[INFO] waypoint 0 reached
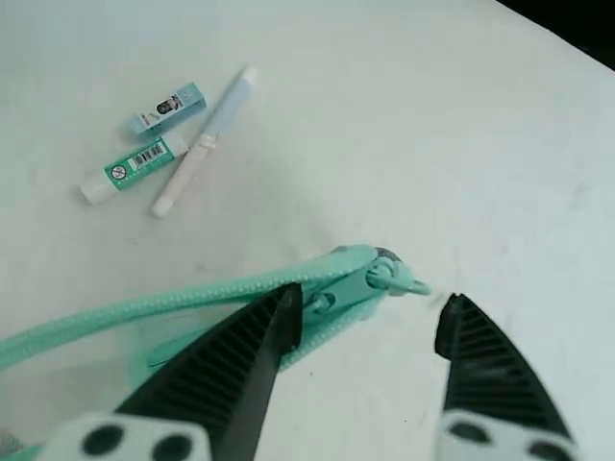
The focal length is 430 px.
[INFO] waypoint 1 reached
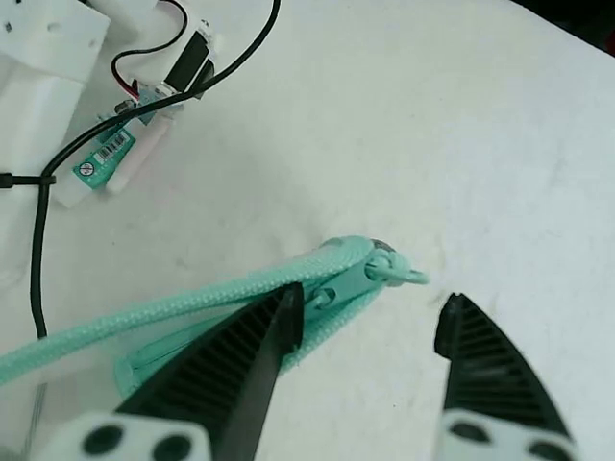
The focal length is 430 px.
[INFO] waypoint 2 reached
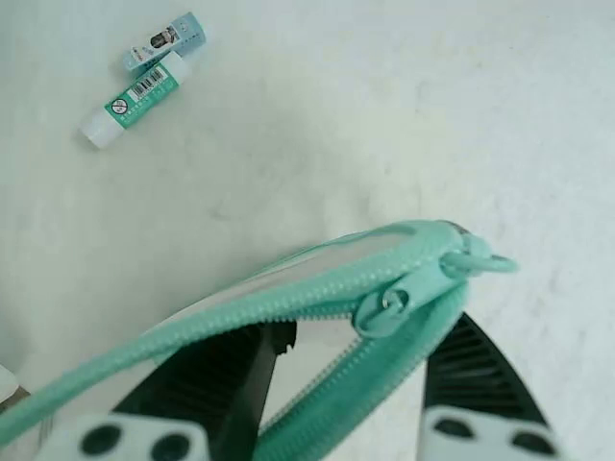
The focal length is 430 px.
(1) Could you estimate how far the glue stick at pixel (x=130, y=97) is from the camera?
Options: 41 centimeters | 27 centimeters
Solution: 27 centimeters
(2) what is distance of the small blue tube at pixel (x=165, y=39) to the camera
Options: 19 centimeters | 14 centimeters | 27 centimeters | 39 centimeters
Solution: 27 centimeters
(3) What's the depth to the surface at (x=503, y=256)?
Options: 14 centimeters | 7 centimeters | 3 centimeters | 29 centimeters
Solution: 29 centimeters
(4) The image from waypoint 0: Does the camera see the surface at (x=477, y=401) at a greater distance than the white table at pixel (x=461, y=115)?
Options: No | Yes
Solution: No
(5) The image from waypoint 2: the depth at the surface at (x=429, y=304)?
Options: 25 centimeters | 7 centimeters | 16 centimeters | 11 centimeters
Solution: 11 centimeters
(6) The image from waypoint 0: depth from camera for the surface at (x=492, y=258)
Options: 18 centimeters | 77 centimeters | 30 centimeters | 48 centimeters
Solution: 30 centimeters
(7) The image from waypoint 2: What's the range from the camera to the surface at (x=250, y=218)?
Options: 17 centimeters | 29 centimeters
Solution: 29 centimeters
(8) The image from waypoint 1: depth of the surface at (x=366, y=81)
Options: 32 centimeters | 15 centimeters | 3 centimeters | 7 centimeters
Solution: 32 centimeters
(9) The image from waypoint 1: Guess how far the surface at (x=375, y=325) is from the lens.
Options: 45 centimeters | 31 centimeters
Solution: 31 centimeters
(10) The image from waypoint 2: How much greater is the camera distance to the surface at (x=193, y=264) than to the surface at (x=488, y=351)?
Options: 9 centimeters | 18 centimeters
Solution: 18 centimeters
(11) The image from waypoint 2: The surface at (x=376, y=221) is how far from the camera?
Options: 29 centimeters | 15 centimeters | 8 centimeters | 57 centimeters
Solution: 29 centimeters
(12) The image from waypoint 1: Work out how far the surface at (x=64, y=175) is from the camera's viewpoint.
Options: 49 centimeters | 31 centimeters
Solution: 31 centimeters
